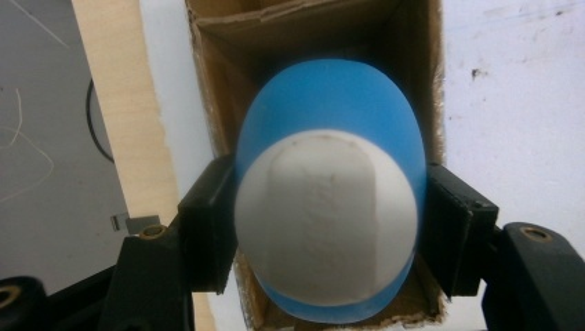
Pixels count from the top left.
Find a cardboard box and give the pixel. (228, 26)
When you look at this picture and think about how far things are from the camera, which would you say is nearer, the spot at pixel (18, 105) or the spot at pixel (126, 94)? the spot at pixel (126, 94)
